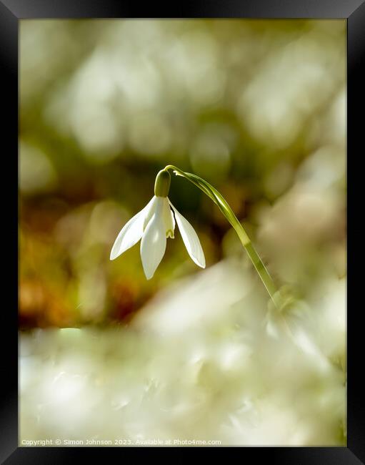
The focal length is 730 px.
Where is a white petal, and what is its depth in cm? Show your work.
Pixel: (153, 240)
Edge pixels: (148, 278), (161, 197)
Size in pixels = √((161 - 148)² + (278 - 197)²) = 82 px
True size ≈ 2.2 cm
Distance from the camera = focal length · true size / size in pixels = 730 · 2.2 / 82 = 19.6 cm
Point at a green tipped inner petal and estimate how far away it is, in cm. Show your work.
Pixel: (168, 219)
Edge pixels: (165, 197), (171, 238)
Size in pixels = √((171 - 165)² + (238 - 197)²) = 41 px
True size ≈ 1.1 cm
Distance from the camera = focal length · true size / size in pixels = 730 · 1.1 / 41 = 19.6 cm
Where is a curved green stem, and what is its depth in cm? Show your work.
Pixel: (236, 226)
Edge pixels: (171, 164), (278, 305)
Size in pixels = √((278 - 171)² + (305 - 164)²) = 177 px
True size ≈ 4.8 cm
Distance from the camera = focal length · true size / size in pixels = 730 · 4.8 / 177 = 19.8 cm
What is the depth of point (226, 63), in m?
0.20
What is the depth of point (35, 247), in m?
0.20
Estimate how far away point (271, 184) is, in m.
0.20
